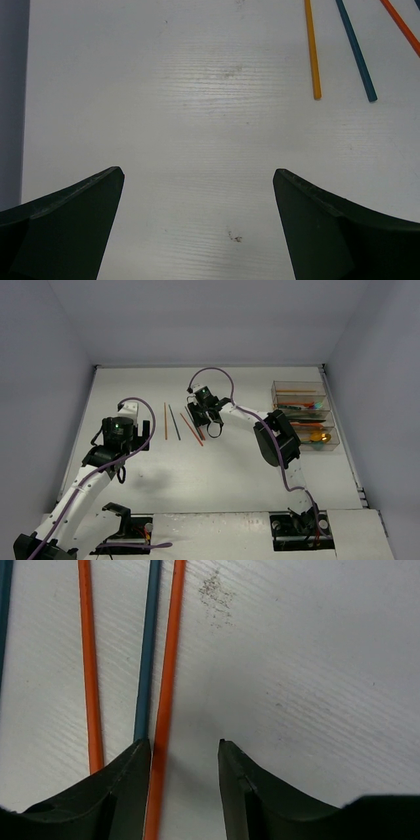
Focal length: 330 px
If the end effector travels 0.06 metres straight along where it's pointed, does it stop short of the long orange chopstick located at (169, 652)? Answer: No
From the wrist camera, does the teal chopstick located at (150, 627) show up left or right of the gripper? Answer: Left
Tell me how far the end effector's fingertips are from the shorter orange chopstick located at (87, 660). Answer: Around 0.058 metres
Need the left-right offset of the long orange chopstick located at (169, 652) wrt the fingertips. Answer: Left by 0.006 metres
